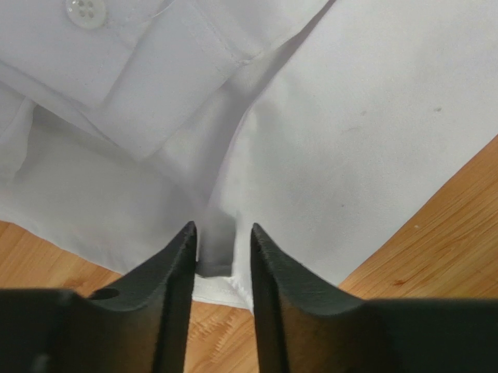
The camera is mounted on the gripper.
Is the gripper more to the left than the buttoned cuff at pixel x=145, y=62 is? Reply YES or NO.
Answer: NO.
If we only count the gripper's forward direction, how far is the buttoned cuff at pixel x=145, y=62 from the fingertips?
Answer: 0.029 m.
